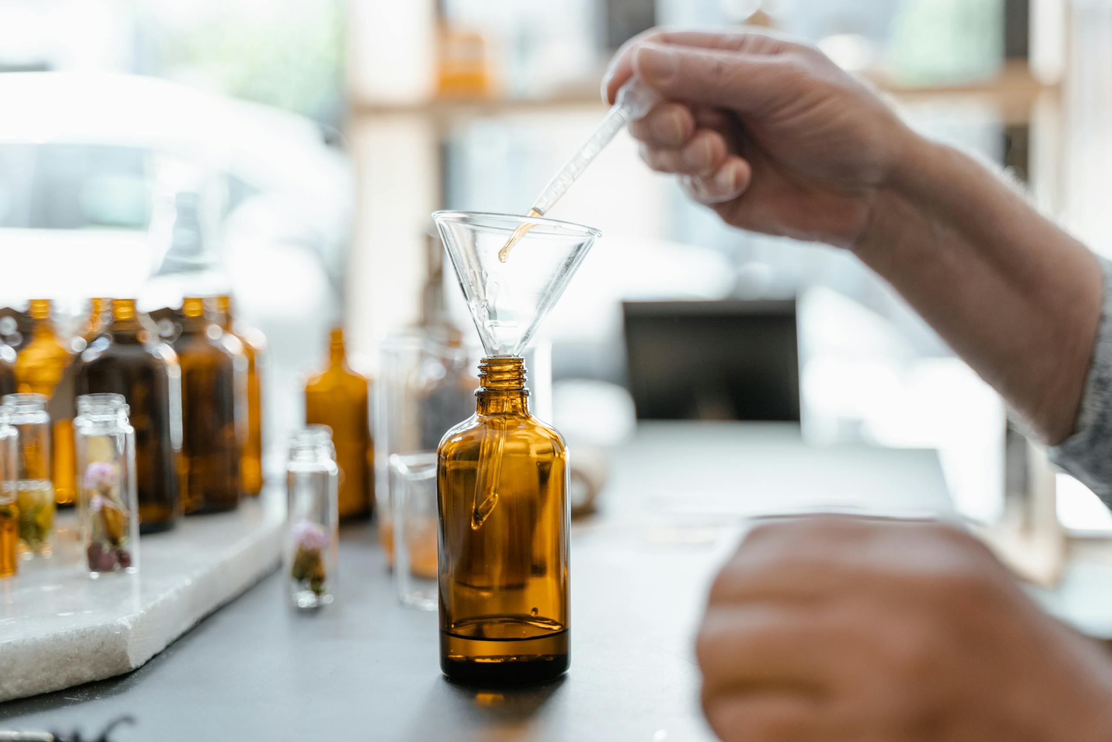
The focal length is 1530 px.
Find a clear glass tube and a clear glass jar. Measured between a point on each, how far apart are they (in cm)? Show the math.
Clear glass tube: at (312, 518), depth ≈ 58.8 cm
Clear glass jar: at (107, 483), depth ≈ 56.5 cm
Gap in the image plane ≈ 7.3 cm
Depth gap = 58.8 − 56.5 = 2.3 cm
Straight-line distance = √(gap in the image plane² + depth gap²) = √(7.3² + 2.3²) = 7.7 cm
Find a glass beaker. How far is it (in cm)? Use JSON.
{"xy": [417, 408], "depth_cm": 64.6}
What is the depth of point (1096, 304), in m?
0.626
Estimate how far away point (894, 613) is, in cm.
37.0
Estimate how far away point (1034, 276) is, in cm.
63.5
